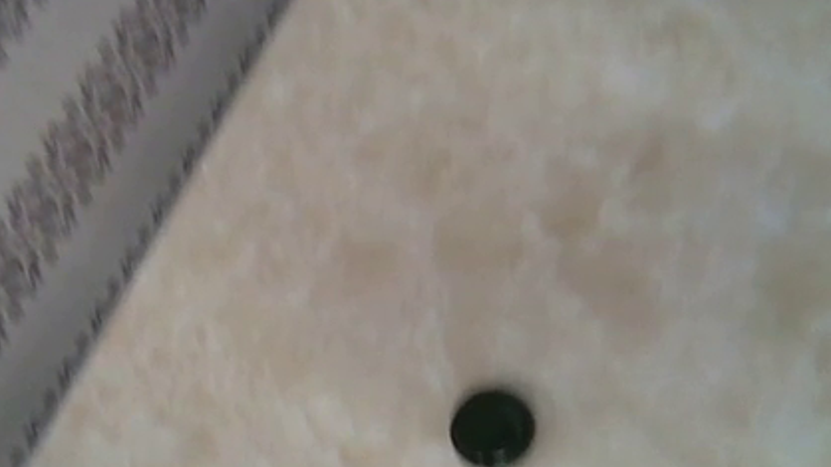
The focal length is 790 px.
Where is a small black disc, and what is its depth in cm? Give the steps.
Pixel: (494, 428)
Edge pixels: (450, 427), (535, 427)
Size in pixels = 535 - 450 = 85 px
Real size: about 4.8 cm
Distance from the camera = focal length * real size / size in pixels = 790 * 4.8 / 85 = 44.6 cm
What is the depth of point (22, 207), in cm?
67.2
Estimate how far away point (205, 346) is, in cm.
60.6
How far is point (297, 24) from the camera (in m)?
0.720
